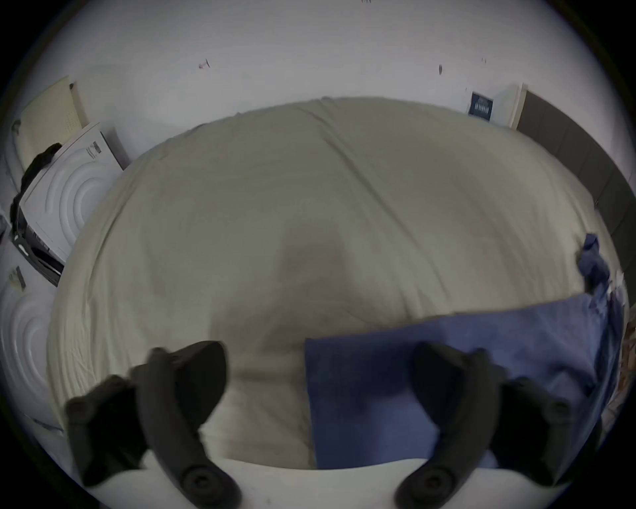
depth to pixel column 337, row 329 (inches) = 4
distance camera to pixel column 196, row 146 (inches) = 14
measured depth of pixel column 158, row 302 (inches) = 5
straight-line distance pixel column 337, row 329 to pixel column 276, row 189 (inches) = 6
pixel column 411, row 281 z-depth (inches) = 5
